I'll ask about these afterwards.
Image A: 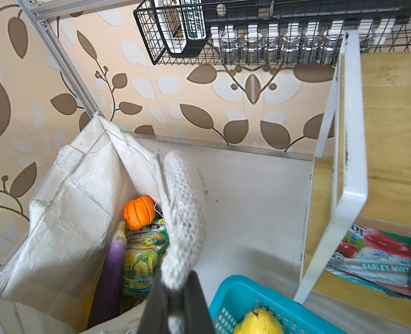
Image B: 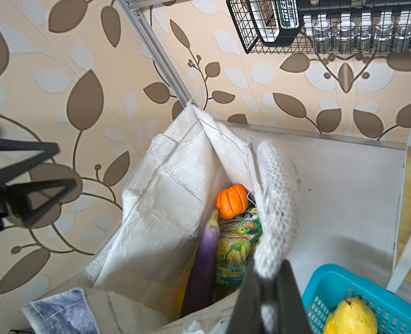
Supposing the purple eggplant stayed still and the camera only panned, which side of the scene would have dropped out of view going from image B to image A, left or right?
left
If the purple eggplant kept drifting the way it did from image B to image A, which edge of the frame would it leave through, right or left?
left
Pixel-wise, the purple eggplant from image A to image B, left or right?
right
